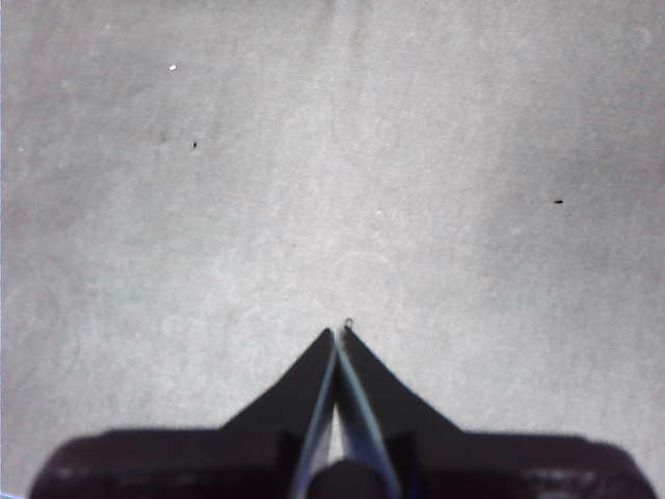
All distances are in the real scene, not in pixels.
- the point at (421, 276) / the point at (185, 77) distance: 0.22m
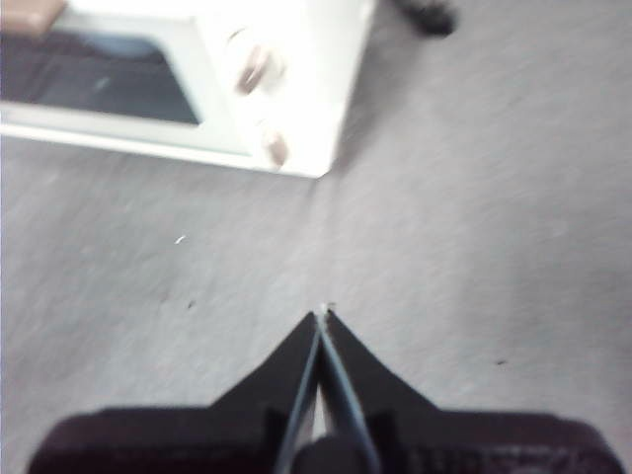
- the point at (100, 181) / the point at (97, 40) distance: 0.17m
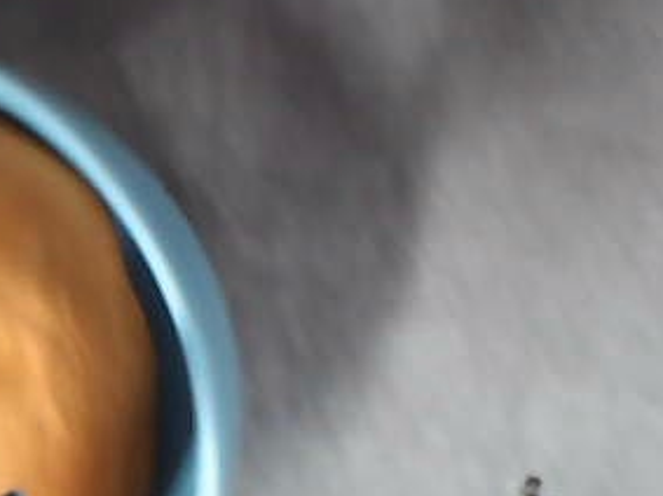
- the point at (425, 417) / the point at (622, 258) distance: 0.05m
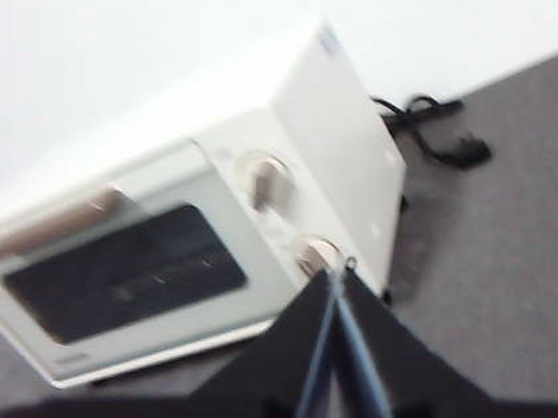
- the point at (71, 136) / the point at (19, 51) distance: 0.14m
